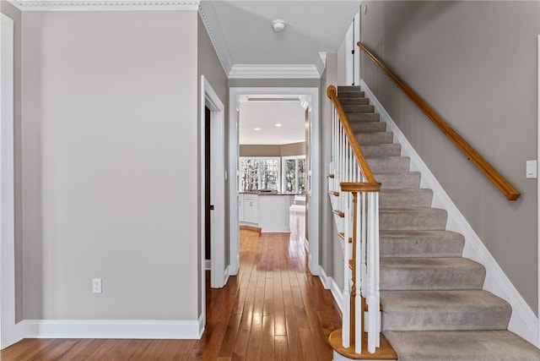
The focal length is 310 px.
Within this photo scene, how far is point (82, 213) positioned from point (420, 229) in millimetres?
2753

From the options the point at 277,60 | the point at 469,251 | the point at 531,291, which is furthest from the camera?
the point at 277,60

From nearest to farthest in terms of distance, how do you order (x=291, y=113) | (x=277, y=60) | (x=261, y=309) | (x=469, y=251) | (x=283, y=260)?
1. (x=469, y=251)
2. (x=261, y=309)
3. (x=277, y=60)
4. (x=283, y=260)
5. (x=291, y=113)

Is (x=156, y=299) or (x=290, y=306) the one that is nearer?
(x=156, y=299)

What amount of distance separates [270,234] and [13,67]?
5347 millimetres

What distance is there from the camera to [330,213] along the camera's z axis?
344 centimetres

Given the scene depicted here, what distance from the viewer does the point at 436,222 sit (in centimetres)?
263

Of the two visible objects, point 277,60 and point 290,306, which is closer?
point 290,306

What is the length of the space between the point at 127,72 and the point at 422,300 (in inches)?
105

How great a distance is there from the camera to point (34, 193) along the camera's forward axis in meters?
2.39

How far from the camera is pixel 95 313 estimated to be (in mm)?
2379

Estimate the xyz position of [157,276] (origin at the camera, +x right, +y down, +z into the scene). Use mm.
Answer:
(-867, 740, 2375)

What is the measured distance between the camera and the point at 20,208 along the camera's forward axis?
2381mm

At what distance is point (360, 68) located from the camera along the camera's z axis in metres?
5.16

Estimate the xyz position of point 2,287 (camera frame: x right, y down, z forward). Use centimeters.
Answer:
(-197, 79, 227)

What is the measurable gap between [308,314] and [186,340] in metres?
1.07

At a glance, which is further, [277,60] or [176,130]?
[277,60]

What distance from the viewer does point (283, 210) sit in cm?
715

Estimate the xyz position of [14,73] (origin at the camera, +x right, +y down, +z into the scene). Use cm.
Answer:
(-194, -82, 235)

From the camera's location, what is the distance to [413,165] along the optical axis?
125 inches

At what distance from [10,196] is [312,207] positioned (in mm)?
2964

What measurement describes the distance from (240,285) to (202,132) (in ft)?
6.41

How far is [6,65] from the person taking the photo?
7.57 ft
